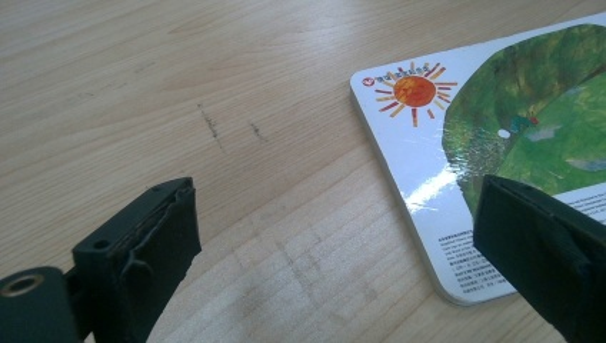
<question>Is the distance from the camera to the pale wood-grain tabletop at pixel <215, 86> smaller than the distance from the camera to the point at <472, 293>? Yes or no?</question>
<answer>no</answer>
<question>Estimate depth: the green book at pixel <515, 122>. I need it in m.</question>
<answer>0.151 m</answer>
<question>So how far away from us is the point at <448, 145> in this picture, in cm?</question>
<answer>14.9 cm</answer>
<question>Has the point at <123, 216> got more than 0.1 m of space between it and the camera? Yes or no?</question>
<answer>no</answer>
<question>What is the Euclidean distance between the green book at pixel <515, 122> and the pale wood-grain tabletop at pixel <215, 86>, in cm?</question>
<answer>16.8 cm</answer>
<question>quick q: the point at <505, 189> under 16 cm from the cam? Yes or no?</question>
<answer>yes</answer>
